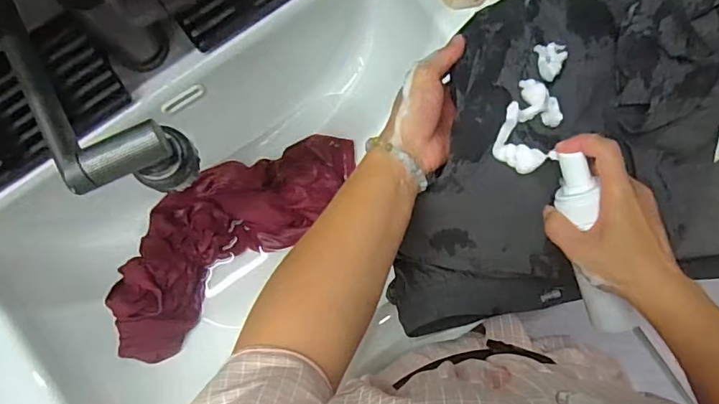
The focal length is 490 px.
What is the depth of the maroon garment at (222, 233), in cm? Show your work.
Opposite edges: (118, 357), (351, 140)
Physical span: about 39.8 cm
Apparent span = sqrt((351 - 118)^2 + (357 - 140)^2) = 318 px
Distance = focal length * physical span / apparent span = 490 * 39.8 / 318 = 61.3 cm
